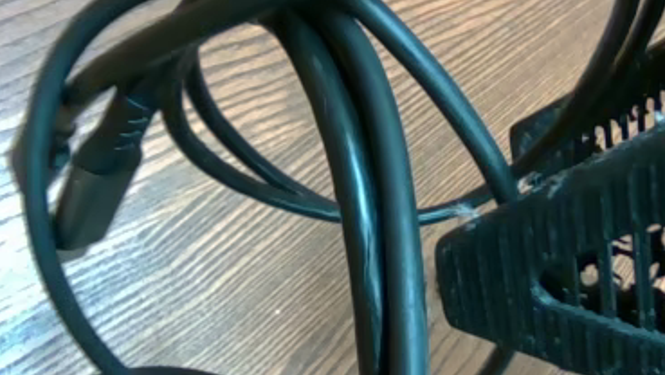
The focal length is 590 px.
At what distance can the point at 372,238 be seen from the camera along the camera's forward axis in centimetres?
7.0

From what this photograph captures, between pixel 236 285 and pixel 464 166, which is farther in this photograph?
pixel 464 166

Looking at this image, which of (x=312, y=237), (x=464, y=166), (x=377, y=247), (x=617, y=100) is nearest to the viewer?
(x=377, y=247)

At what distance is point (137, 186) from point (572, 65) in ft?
1.192

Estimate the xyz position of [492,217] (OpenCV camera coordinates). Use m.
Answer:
(0.024, 0.004, 0.084)

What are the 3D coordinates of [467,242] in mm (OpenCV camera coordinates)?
(20, 8, 86)

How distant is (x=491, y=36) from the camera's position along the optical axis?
44.4cm

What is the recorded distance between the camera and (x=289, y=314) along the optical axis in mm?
297

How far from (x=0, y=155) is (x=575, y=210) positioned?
25.9 cm

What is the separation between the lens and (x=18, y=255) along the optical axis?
257 mm

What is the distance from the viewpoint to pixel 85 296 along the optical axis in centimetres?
26.2

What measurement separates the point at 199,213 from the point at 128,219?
32 millimetres

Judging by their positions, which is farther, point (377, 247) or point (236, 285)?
point (236, 285)

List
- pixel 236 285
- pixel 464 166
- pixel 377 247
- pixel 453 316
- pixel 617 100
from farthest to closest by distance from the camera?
pixel 464 166, pixel 236 285, pixel 617 100, pixel 453 316, pixel 377 247

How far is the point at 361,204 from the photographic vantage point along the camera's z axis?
0.233ft

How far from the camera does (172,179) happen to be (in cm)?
29.7

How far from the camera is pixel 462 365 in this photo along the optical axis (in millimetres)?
329

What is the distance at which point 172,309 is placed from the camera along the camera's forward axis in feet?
0.901

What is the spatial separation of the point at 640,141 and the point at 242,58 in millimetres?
289

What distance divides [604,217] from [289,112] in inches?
10.88

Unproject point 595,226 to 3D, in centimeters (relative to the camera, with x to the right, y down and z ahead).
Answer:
(3.6, 0.5, 7.5)

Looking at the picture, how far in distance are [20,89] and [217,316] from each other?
0.134 metres
